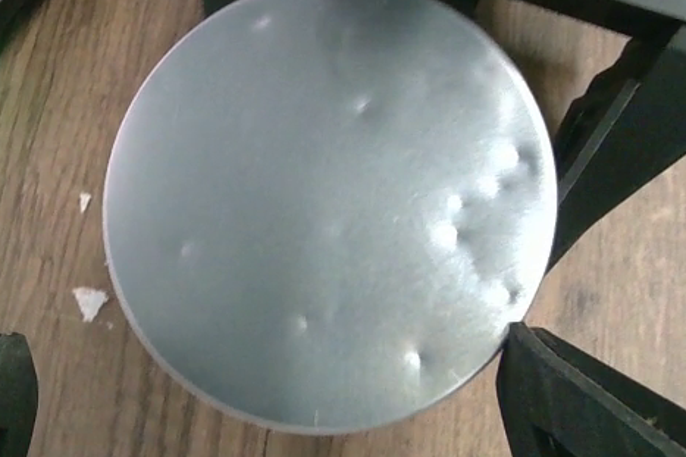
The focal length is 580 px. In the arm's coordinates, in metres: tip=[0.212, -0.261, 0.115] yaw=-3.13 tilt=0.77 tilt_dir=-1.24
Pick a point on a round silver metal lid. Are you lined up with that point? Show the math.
Round silver metal lid: at (331, 194)
Spot straight below the gripper: (281, 363)
Gap right in the image ≈ 0.010 m
Gap up in the image ≈ 0.030 m
Image right, in the arm's axes = (cos(yaw), sin(yaw)) = (cos(-3.13), sin(-3.13)) = (-1.000, -0.012)
Image up, in the arm's axes = (-sin(yaw), cos(yaw)) = (0.012, -1.000)
Move = gap right × image right + gap up × image up = 0.010 × (-1.000, -0.012) + 0.030 × (0.012, -1.000) = (-0.010, -0.030) m
Goal = tip + move = (0.212, -0.261) + (-0.010, -0.030) = (0.202, -0.291) m
Length of the move = √((-0.010)² + (-0.030)²) = 0.032 m
Lined up (within 0.02 m)? 0.032 ≥ 0.02, so no
